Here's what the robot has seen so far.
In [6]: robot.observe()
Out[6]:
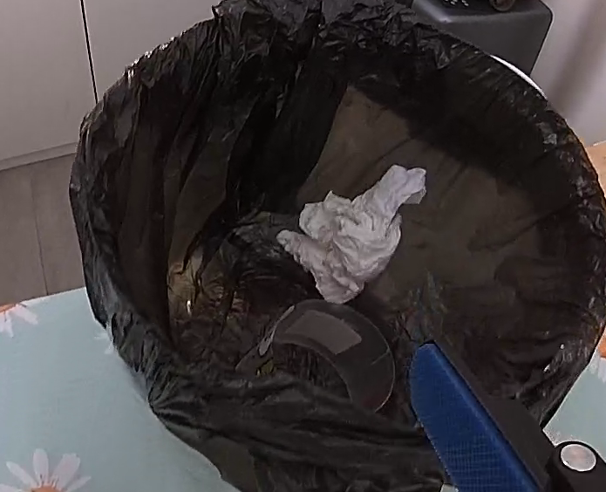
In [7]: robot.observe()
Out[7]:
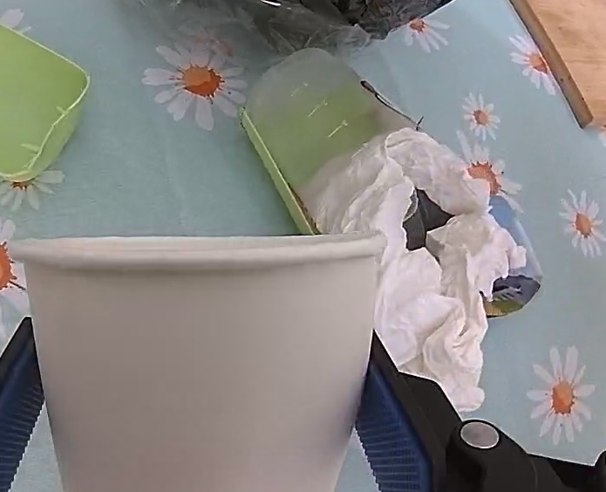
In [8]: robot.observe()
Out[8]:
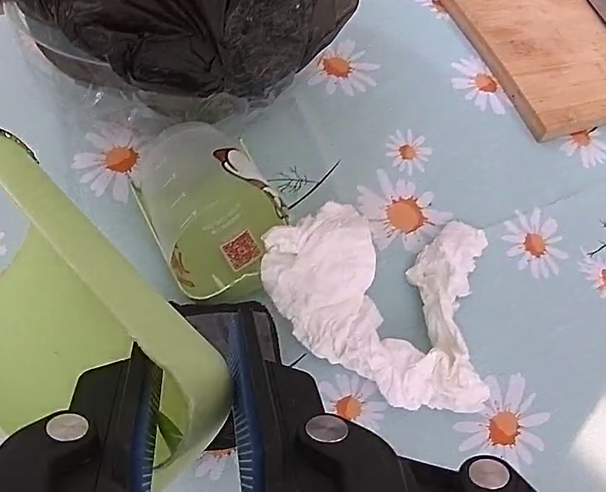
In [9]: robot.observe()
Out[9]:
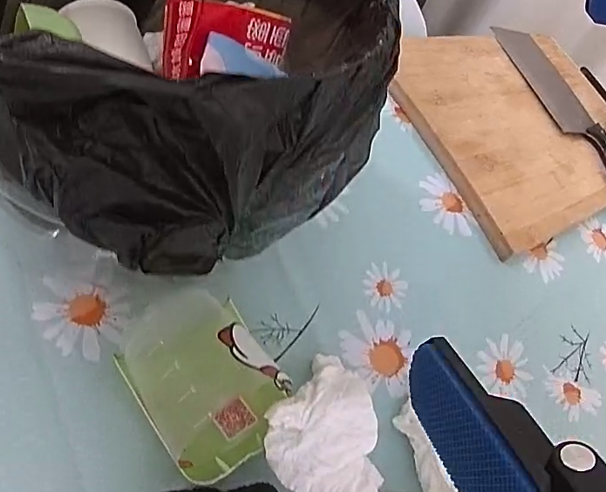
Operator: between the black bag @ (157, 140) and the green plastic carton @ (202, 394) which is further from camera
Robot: green plastic carton
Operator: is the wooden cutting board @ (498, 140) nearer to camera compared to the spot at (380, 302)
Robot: No.
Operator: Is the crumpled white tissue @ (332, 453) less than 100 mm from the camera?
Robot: No.
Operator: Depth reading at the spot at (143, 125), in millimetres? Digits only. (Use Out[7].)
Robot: 276
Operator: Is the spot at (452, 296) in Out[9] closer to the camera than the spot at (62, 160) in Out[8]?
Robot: No.
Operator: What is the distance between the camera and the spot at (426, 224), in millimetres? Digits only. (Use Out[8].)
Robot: 361
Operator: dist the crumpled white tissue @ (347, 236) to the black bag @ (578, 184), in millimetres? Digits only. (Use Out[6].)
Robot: 148
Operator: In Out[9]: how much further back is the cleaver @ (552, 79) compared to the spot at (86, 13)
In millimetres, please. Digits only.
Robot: 274
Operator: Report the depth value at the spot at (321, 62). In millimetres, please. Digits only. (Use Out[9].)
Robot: 328
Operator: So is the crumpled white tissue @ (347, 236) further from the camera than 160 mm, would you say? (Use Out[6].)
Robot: Yes.
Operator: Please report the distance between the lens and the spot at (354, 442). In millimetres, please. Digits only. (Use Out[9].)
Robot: 276
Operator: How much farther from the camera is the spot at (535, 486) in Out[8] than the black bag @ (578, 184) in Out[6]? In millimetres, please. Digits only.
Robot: 51
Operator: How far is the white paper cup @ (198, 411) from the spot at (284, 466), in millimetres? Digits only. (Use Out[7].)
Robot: 22
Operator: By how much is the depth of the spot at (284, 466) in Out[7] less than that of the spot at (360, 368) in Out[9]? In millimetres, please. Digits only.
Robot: 257
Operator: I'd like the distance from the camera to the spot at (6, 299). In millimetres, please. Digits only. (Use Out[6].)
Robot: 1108
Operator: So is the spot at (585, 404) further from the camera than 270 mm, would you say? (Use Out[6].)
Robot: Yes.
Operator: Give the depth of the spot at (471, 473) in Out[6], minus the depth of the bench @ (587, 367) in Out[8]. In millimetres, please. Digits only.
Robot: -244
